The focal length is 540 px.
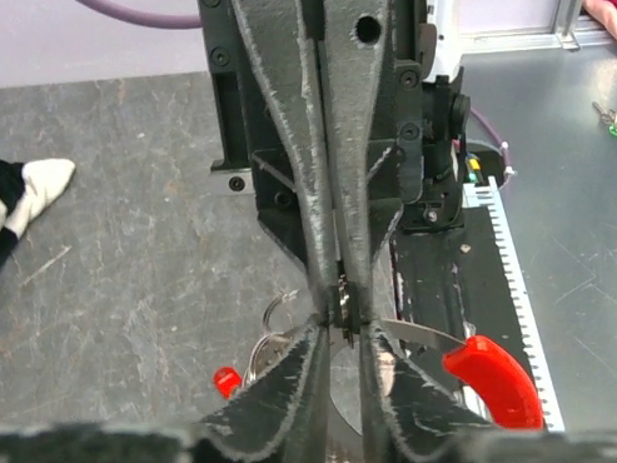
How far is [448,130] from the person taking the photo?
0.556 m

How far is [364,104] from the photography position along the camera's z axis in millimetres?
145

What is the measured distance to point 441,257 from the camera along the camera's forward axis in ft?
1.864

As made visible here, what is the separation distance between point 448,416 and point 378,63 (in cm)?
10.3

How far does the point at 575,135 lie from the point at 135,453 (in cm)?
73.9

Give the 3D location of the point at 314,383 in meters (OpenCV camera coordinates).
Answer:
(0.001, 0.028, 0.098)

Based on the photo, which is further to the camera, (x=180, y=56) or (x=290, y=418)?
(x=180, y=56)

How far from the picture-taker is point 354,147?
141mm

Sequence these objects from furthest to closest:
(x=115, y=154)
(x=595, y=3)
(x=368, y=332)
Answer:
(x=595, y=3)
(x=115, y=154)
(x=368, y=332)

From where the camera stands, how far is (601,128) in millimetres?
673

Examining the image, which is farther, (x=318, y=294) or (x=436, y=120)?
(x=436, y=120)

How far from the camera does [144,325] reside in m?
0.559

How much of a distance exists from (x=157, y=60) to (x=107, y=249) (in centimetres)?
39.4

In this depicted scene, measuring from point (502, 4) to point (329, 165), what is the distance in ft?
2.616

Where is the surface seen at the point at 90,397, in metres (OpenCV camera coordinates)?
(-0.202, 0.155, 0.513)

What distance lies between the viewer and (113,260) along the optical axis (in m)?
0.624

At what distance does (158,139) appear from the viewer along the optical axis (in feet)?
2.506

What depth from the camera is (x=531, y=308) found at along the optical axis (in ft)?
1.682

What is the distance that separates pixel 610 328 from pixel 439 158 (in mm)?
251

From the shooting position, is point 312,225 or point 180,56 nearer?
point 312,225

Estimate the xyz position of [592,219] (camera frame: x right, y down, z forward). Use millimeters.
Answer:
(315, -13, 576)

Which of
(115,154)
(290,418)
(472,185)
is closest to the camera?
(290,418)

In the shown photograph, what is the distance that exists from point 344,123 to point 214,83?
66mm
